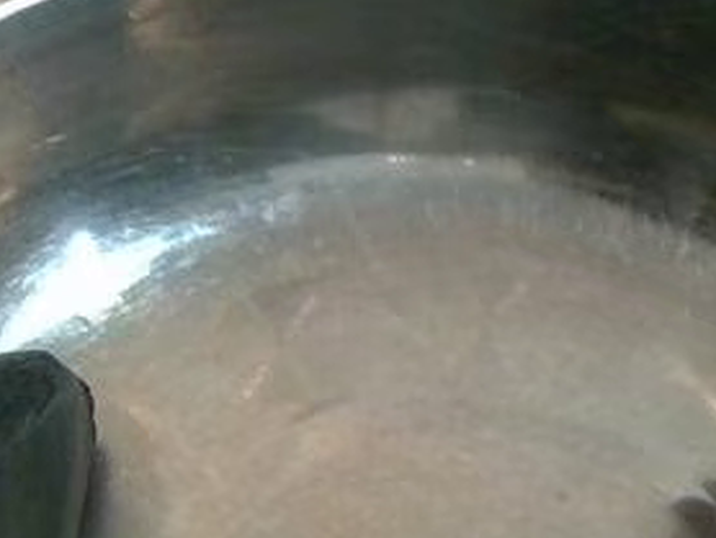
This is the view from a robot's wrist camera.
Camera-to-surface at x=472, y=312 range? 12.0 cm
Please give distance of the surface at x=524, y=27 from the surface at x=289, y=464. 5.3 cm
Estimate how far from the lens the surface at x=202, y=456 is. 11.0 cm
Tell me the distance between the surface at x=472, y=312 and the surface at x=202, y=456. 3.5 cm
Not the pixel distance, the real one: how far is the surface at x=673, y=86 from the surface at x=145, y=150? 5.8 cm
